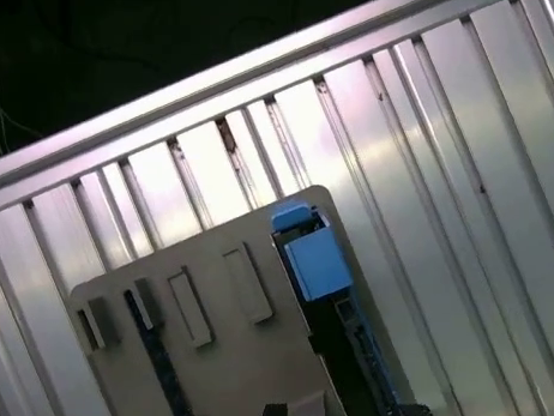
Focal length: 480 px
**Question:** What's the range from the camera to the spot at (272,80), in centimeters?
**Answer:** The spot at (272,80) is at a depth of 36.6 cm.

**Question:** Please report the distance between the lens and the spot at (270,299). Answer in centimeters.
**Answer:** In this image, the depth of the spot at (270,299) is roughly 34.5 cm.

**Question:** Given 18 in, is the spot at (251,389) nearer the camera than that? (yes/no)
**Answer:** Yes

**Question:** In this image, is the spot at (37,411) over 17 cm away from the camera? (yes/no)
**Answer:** Yes

